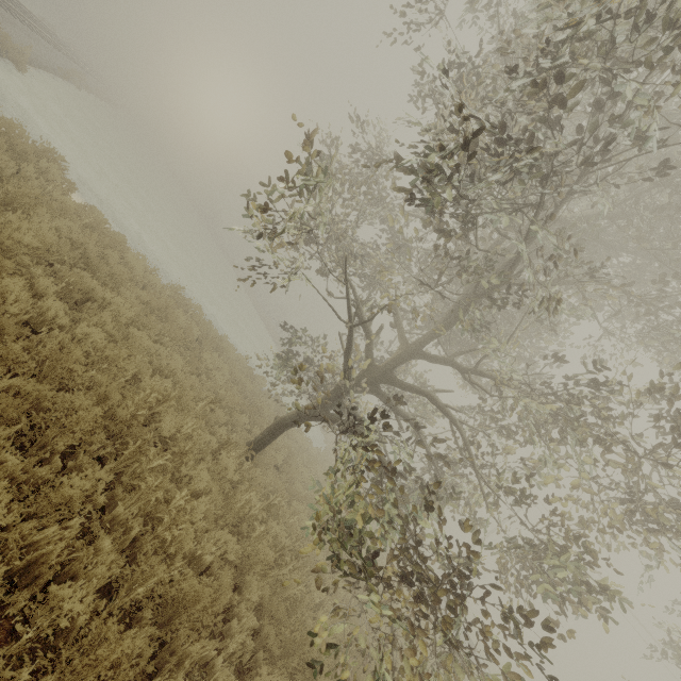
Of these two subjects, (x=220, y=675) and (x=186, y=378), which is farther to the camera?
(x=186, y=378)

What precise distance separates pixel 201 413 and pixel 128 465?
2717mm

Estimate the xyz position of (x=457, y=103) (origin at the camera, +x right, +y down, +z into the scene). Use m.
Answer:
(1.26, -2.56, 3.68)

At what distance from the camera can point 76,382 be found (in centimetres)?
454

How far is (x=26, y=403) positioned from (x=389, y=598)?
17.1 feet

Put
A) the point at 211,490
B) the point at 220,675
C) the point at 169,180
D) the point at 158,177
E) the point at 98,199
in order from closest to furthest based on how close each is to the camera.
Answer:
the point at 220,675 < the point at 211,490 < the point at 98,199 < the point at 158,177 < the point at 169,180

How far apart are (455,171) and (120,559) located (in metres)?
6.43

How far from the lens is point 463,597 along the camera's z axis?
4512mm

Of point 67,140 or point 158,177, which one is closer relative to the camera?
point 67,140

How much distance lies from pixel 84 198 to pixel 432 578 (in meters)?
14.7

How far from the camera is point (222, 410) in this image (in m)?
8.72

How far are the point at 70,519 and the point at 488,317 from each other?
13380mm

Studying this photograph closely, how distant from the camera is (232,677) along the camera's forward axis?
165 inches

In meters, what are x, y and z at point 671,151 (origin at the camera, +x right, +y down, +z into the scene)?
(9.23, -5.26, 9.48)

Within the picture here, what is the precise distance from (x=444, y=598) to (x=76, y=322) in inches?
972

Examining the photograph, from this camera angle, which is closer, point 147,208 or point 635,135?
point 635,135

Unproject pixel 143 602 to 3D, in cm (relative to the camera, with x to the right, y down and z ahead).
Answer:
(-216, 287, 373)

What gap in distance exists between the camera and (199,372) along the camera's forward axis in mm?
10078

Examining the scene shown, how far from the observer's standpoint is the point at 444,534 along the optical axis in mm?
4879

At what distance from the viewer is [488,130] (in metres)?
3.72

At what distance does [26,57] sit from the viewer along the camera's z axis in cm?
1398

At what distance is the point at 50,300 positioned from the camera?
5.16 meters

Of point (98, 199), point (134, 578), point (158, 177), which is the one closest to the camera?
point (134, 578)
